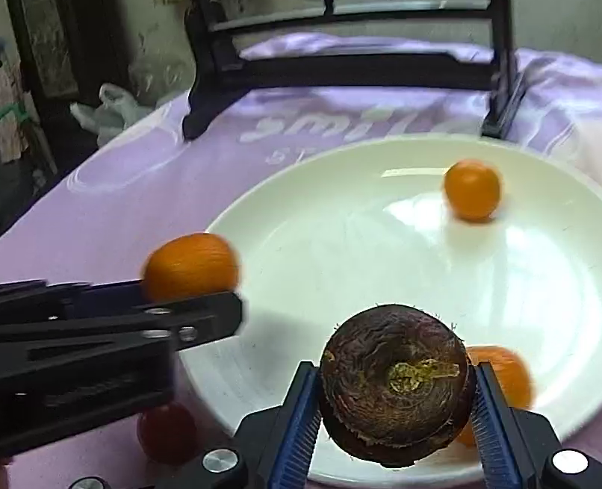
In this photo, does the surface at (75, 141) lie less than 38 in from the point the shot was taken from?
No
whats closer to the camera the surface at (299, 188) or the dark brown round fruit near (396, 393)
The dark brown round fruit near (396, 393)
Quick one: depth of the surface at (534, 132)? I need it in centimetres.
~34.9 cm
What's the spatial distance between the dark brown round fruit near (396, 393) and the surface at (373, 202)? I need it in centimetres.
~22.6 cm
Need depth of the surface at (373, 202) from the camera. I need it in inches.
~12.5 in
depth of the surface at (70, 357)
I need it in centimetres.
~9.8 cm
